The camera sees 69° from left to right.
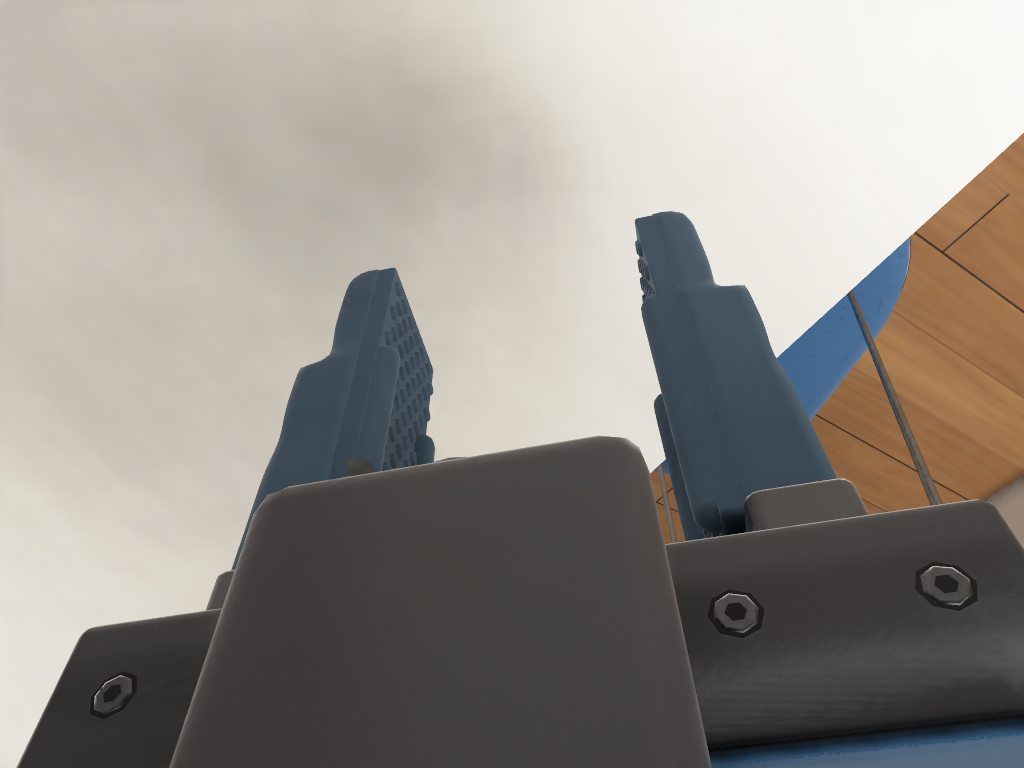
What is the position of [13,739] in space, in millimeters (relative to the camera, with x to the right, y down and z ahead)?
(-277, 197, 415)

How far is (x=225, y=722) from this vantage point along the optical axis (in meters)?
0.04

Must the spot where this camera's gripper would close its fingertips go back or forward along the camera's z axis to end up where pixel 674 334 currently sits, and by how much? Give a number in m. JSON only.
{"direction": "back", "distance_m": 0.042}

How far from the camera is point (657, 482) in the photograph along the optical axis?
169.0cm

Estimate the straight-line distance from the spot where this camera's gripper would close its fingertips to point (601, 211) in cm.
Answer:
6.6

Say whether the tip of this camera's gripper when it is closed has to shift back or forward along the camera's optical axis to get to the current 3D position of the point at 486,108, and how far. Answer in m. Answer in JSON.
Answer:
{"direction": "forward", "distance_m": 0.034}

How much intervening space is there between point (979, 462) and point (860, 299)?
87.1cm

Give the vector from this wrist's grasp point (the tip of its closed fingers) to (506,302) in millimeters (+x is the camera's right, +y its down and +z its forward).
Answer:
(-5, -7, 73)

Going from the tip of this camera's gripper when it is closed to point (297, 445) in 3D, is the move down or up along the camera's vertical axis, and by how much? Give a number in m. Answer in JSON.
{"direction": "down", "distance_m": 0.027}

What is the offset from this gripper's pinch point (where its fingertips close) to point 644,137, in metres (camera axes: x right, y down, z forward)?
(0.032, -0.047, 0.040)

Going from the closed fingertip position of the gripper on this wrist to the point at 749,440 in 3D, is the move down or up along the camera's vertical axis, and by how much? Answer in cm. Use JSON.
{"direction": "down", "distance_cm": 2.5}

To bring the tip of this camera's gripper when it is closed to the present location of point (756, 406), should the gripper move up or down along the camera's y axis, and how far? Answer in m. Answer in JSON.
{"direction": "down", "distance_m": 0.021}

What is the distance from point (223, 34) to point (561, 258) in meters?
0.10

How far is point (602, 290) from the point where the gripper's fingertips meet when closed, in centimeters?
7.5

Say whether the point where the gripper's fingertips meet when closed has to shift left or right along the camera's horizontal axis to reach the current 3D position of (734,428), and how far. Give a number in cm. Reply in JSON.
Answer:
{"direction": "right", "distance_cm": 2.6}

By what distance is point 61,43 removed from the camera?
180mm

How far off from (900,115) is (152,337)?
0.742 feet

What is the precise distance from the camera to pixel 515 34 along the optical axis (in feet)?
0.59

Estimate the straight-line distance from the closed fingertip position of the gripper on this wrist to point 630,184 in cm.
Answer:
6.8

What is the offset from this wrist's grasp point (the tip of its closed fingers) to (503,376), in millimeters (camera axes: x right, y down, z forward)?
(-6, 15, 92)
